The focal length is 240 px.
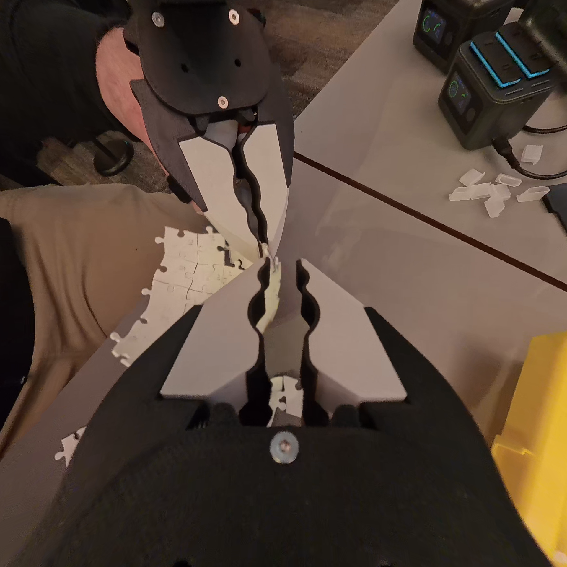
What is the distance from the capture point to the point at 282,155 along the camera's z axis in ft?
0.54

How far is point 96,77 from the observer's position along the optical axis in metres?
0.16

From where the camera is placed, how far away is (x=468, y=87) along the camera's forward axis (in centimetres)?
20.1

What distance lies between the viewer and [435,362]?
0.17 meters

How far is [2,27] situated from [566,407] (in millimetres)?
394

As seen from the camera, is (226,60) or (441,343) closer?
(226,60)

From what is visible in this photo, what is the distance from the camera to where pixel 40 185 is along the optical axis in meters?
0.42

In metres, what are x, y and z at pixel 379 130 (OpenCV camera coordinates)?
(0.102, -0.163, 0.254)

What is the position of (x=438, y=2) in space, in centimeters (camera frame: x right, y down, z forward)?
(14.9, -27.1, 22.9)

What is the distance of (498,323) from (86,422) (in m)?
0.35

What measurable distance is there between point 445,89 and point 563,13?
0.07 meters

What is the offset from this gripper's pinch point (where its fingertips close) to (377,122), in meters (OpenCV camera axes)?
(0.101, -0.159, 0.105)

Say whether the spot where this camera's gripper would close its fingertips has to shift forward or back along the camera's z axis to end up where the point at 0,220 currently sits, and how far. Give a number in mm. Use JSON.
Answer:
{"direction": "forward", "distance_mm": 115}

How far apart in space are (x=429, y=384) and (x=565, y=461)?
0.11 m

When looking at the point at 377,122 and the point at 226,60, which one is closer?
the point at 226,60

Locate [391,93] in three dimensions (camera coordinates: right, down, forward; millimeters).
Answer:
(120, -212, 265)

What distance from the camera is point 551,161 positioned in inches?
8.17

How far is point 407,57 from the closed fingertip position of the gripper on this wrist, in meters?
0.31

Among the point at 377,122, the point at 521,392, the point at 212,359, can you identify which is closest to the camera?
the point at 212,359

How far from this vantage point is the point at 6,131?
0.710ft

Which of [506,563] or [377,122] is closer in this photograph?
[506,563]

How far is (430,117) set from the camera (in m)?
0.25

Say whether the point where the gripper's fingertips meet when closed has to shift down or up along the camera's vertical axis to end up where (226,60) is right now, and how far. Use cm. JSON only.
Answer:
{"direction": "up", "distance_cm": 11.2}

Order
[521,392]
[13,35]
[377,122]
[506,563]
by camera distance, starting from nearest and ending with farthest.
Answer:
[506,563], [521,392], [13,35], [377,122]

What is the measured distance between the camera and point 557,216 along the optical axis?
19.4 cm

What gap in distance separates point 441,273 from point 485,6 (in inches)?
9.23

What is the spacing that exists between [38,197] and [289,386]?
38.9cm
